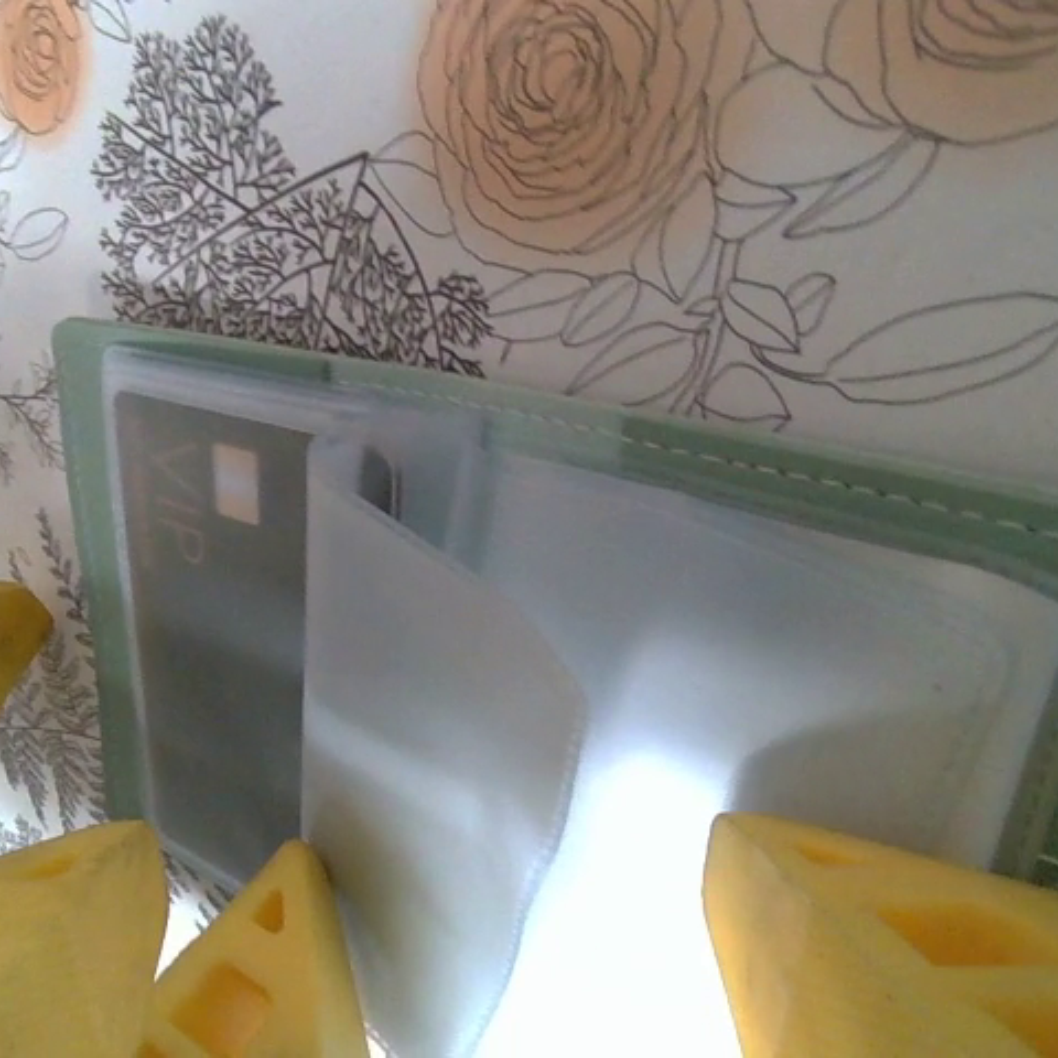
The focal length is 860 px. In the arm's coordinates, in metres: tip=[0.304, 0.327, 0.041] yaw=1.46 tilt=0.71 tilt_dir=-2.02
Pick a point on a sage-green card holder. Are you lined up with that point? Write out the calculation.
Sage-green card holder: at (470, 633)
Spot straight below the gripper: (496, 810)
Error right in the picture ≈ -0.003 m
Error up in the picture ≈ 0.022 m
Picture right, in the arm's axes = (cos(yaw), sin(yaw)) = (cos(1.46), sin(1.46)) = (0.111, 0.994)
Picture up, in the arm's axes = (-sin(yaw), cos(yaw)) = (-0.994, 0.111)
Move = error right · picture right + error up · picture up = -0.003 · (0.111, 0.994) + 0.022 · (-0.994, 0.111) = (-0.022, -0.001) m
New position = tip + move = (0.304, 0.327) + (-0.022, -0.001) = (0.282, 0.326) m
Distance to move = √((-0.022)² + (-0.001)²) = 0.022 m
Lined up (within 0.02 m)? 0.022 ≥ 0.02, so no
